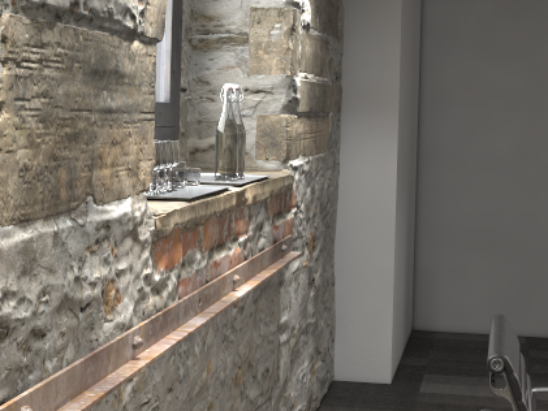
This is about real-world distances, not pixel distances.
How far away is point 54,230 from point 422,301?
5.05 metres

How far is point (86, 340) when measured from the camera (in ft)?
7.20

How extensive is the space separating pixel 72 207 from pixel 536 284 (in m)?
5.03

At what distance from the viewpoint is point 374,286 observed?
18.2 feet

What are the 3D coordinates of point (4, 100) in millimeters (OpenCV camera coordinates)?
(-413, -162, 1787)

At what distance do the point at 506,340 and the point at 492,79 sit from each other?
442cm

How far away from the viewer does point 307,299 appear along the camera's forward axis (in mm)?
4678

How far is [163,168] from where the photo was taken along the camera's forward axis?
2.94 meters

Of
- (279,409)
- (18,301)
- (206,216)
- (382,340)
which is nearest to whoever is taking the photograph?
(18,301)

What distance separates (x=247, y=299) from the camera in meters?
3.52

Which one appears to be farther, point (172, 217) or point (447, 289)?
point (447, 289)

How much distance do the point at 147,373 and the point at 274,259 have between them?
130cm

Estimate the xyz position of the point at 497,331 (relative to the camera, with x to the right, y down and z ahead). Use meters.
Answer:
(0.49, 0.27, 2.52)

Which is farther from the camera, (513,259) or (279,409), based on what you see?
(513,259)

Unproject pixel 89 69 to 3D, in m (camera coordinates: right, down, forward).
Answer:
(-0.34, -0.25, 2.14)

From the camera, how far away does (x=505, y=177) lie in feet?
22.0

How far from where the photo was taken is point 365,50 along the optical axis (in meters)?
5.46

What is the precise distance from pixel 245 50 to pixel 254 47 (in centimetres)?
4

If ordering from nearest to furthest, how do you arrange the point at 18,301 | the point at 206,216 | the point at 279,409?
the point at 18,301 → the point at 206,216 → the point at 279,409

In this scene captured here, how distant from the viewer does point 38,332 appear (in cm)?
196

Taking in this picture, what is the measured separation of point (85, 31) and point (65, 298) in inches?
18.9

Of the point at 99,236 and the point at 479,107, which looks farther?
the point at 479,107

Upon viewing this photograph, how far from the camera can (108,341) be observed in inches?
90.0
